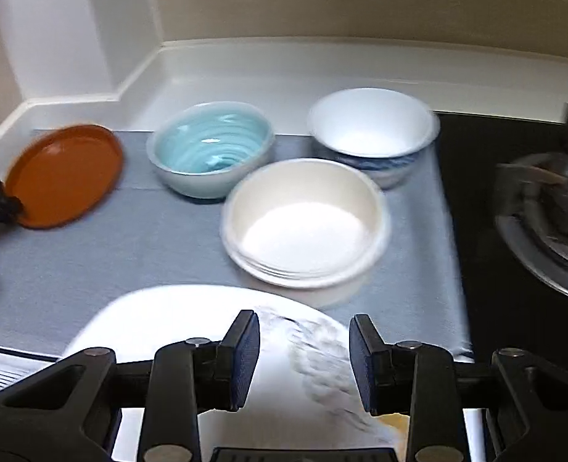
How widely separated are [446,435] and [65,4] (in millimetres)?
538

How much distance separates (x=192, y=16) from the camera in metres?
0.572

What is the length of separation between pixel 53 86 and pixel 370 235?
43.9 centimetres

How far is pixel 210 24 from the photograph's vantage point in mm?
578

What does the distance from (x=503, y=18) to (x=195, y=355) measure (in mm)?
578

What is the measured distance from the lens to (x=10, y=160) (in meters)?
0.509

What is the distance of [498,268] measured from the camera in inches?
13.59

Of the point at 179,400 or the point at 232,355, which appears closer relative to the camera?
the point at 179,400

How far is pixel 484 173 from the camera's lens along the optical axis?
1.405 feet

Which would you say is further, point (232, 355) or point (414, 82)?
point (414, 82)

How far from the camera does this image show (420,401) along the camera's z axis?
7.3 centimetres

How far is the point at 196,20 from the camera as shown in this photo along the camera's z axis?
0.576 metres

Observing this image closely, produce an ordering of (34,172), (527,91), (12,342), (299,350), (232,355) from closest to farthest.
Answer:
(232,355) → (299,350) → (12,342) → (34,172) → (527,91)

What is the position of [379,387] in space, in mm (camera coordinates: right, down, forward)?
(20, 33, 94)

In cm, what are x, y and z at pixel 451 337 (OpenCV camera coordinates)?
(10.7, 7.0, 27.9)

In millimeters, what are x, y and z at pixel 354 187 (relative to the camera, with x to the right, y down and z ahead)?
(56, -35, 367)

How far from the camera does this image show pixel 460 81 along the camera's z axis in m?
0.550

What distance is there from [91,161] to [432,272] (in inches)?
14.82

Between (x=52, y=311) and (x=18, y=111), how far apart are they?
0.317 metres

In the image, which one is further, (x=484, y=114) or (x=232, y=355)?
(x=484, y=114)

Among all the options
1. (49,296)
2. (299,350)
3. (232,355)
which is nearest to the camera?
(232,355)

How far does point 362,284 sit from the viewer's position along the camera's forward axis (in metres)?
0.343

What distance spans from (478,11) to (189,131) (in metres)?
0.384
